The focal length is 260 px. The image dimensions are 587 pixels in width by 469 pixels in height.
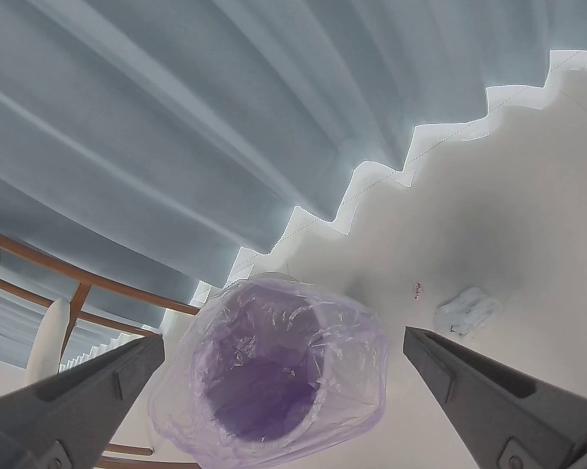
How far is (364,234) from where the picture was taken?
0.586 metres

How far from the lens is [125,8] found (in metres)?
0.243

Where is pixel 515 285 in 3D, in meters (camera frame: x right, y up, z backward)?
(0.356, -0.088, -0.339)

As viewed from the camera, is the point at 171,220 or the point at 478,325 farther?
the point at 171,220

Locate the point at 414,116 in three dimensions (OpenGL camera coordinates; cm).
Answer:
(28.0, 26.5, -52.6)

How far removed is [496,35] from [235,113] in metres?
0.480

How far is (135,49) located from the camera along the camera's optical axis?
272 millimetres

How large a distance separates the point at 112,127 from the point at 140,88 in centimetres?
8.8

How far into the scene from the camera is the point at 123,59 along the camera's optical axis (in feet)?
0.923

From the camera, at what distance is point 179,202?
19.91 inches

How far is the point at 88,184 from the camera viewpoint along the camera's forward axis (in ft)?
1.528

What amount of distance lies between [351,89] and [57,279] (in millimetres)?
918

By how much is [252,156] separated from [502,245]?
473mm

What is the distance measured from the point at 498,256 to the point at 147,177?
655mm

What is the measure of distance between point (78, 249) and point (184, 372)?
1.691 feet

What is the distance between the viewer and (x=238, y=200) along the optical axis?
590 millimetres

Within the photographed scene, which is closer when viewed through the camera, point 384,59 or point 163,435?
point 163,435

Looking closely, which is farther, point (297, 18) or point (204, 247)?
point (204, 247)

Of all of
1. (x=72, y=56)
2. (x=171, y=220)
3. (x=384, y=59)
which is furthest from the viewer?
(x=171, y=220)

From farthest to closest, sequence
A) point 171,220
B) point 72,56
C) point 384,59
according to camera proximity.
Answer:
point 171,220 → point 384,59 → point 72,56

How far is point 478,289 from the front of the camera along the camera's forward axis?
0.370 meters

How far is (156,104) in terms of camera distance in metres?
0.398

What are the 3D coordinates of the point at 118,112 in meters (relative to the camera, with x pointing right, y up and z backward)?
(-0.309, 0.212, -0.371)
